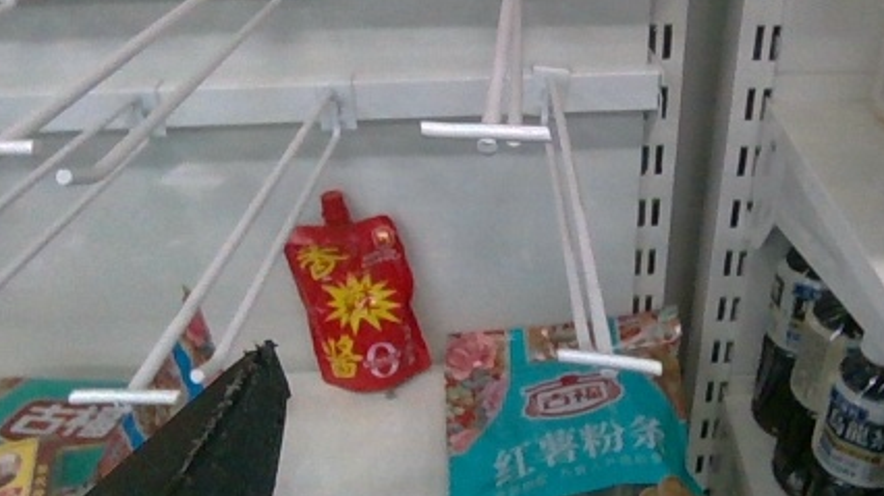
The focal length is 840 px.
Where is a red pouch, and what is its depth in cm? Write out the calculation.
Pixel: (347, 264)
Edges: (305, 305), (410, 275)
Apparent size = √((410 - 305)² + (305 - 275)²) = 109 px
Real size ≈ 8.9 cm
Distance = focal length × real size / apparent size = 840 × 8.9 / 109 = 68.6 cm
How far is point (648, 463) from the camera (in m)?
0.564
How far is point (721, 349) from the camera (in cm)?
75.7
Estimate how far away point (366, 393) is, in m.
0.697
